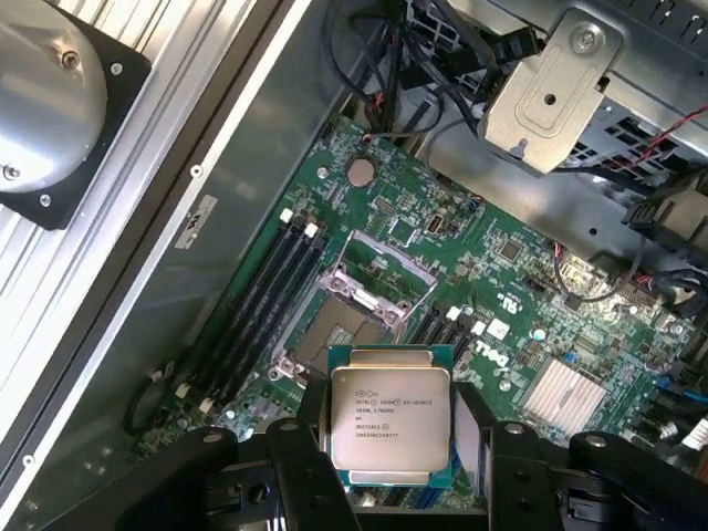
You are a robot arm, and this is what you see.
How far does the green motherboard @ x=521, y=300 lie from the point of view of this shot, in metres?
Depth: 0.314 metres.

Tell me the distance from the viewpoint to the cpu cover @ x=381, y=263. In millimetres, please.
318 millimetres.

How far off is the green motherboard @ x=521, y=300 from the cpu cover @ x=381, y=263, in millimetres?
I'd say 105 millimetres.

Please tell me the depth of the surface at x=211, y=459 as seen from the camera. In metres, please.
Close to 0.095 metres.

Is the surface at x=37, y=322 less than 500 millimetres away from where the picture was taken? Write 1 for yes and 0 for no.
1

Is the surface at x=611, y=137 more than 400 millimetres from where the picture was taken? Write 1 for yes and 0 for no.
0

